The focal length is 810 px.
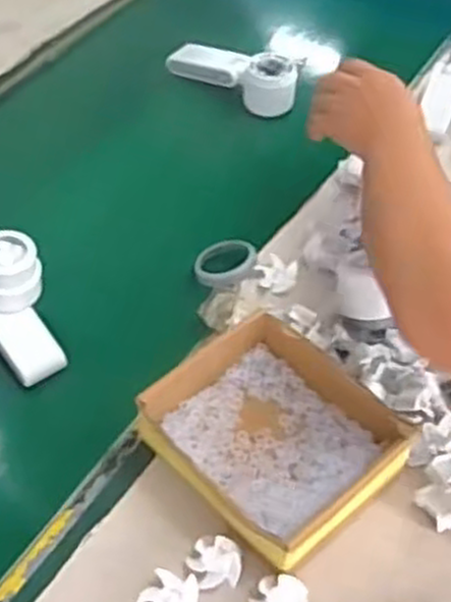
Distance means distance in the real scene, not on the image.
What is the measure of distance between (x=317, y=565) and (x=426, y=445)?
0.437 ft

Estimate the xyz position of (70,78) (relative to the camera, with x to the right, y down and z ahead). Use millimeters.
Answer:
(-192, -274, 1008)

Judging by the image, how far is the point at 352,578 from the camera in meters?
0.570

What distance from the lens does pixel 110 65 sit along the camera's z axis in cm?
103.0

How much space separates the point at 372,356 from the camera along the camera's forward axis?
0.659 m

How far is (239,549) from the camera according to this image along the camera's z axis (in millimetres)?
572

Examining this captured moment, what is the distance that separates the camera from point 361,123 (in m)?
0.719

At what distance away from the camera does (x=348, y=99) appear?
0.760 meters

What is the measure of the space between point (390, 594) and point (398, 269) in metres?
0.230

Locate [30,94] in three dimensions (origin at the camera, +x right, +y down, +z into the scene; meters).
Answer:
(-0.237, -0.250, 0.983)

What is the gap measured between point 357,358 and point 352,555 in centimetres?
16.1

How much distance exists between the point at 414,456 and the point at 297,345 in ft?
0.414

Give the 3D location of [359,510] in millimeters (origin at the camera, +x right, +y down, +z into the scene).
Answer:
(100, 157, 602)

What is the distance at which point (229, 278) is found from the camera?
0.765 meters

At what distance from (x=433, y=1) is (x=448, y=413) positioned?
35.08 inches

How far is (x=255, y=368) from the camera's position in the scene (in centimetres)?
67.2

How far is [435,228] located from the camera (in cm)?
55.3

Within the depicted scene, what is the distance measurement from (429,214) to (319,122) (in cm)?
26.8
